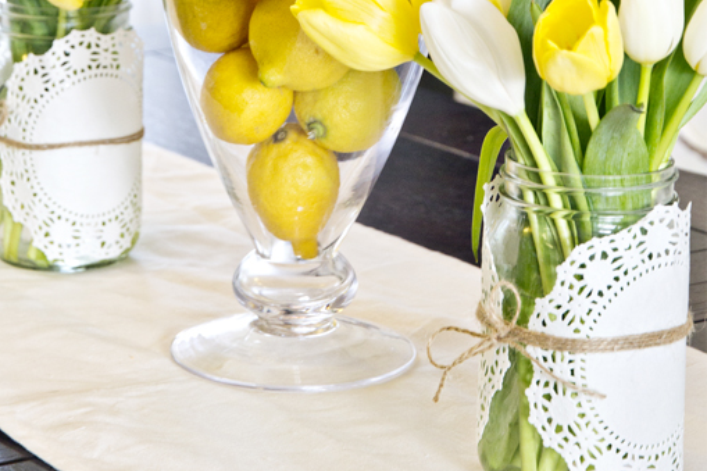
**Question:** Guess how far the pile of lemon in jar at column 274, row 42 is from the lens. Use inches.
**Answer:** Approx. 48.2 in.

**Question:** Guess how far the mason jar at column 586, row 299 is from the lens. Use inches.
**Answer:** Approx. 42.8 in.

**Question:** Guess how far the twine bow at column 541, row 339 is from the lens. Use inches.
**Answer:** Approx. 43.1 in.

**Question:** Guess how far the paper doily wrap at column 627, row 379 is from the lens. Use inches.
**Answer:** Approx. 43.0 in.

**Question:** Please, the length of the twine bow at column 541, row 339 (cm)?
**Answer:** Approx. 12.8 cm.

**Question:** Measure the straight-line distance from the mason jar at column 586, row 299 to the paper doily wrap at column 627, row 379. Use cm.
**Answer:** Approx. 4.6 cm.

